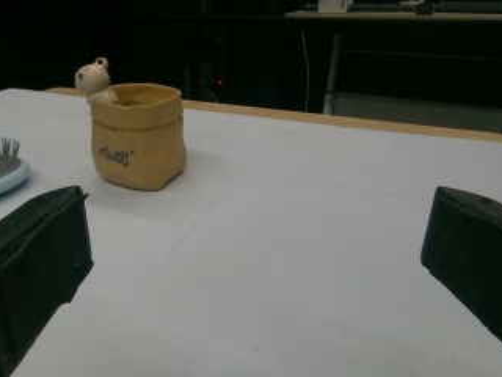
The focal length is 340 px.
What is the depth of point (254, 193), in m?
0.29
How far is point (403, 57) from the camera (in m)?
1.50
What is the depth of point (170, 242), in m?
0.24
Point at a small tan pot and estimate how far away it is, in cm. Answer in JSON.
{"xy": [138, 148], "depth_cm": 27.8}
